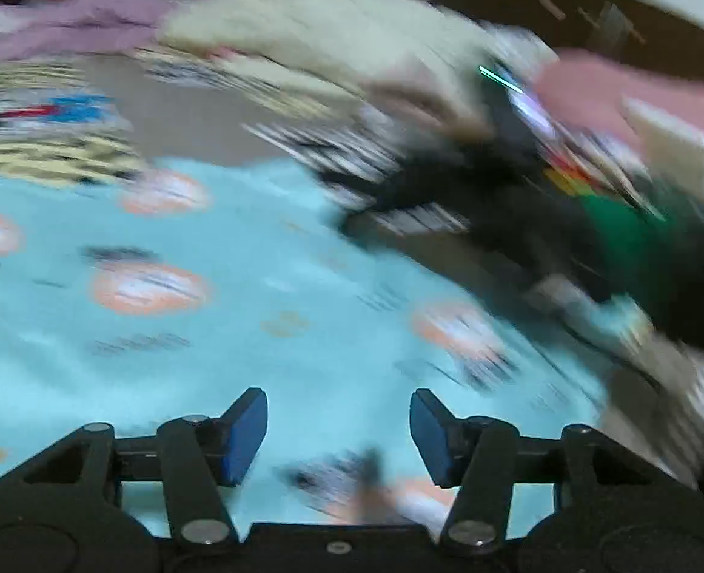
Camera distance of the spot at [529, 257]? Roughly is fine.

Somewhere near 275 mm.

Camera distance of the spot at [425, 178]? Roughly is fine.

Somewhere near 265 mm.

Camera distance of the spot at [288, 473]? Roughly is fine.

Somewhere near 167 mm.

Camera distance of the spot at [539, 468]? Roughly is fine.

Somewhere near 88 mm.

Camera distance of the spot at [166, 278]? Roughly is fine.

Somewhere near 250 mm.

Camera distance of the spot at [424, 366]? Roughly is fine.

Somewhere near 247 mm.

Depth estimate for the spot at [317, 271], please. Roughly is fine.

302 mm.

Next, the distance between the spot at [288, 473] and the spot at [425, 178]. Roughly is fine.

roughly 184 mm

